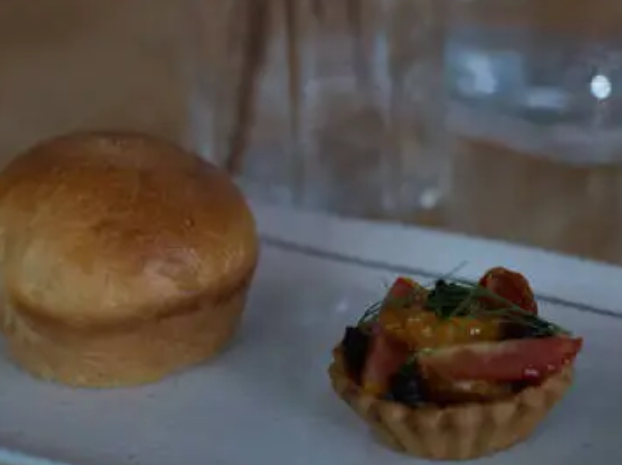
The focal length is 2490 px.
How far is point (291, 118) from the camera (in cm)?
76.6
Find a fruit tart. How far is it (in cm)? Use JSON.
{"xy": [453, 365], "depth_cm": 60.1}
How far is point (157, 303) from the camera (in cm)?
63.8
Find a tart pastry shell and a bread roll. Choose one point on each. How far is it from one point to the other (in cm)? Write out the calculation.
Tart pastry shell: pixel (451, 418), depth ≈ 59.5 cm
Bread roll: pixel (111, 259), depth ≈ 63.3 cm
Offset across the image ≈ 9.4 cm
Depth offset = 63.3 - 59.5 = 3.8 cm
Straight-line distance = √(offset across the image² + depth offset²) = √(9.4² + 3.8²) = 10.1 cm
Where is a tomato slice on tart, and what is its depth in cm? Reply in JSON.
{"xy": [501, 360], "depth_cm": 60.4}
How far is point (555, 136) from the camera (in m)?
0.806
